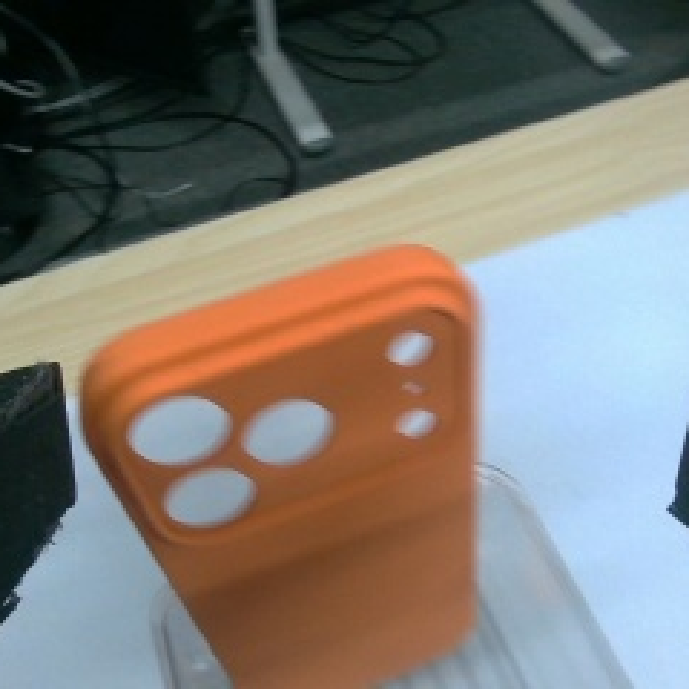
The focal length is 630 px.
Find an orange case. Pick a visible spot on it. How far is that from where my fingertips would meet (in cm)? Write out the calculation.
Where the fingertips would meet: at (371, 385), depth ≈ 11.4 cm
Orange case: at (334, 455), depth ≈ 12.8 cm
Forward = object depth - fingertip depth = 12.8 - 11.4 = 1.4 cm
Right of the fingertips ≈ -0.6 cm
Down from the fingertips ≈ 1.5 cm
Distance = √(forward² + right² + down²) = √(1.4² + (-0.6)² + 1.5²) = 2.1 cm
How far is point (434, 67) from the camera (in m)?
1.486
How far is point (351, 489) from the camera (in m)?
0.137
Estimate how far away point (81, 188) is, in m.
1.349
